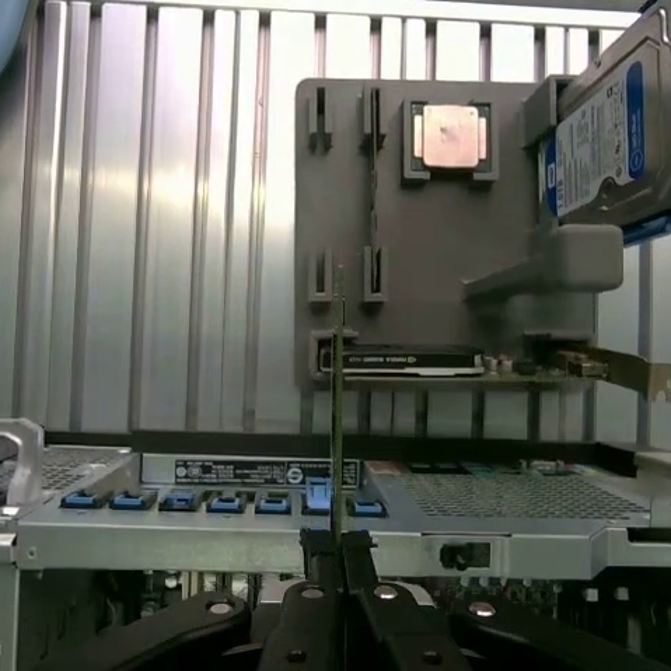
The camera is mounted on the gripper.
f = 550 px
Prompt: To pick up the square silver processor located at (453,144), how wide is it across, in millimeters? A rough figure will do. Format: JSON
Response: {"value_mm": 45}

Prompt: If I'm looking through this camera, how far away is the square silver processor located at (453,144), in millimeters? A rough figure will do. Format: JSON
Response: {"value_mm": 370}

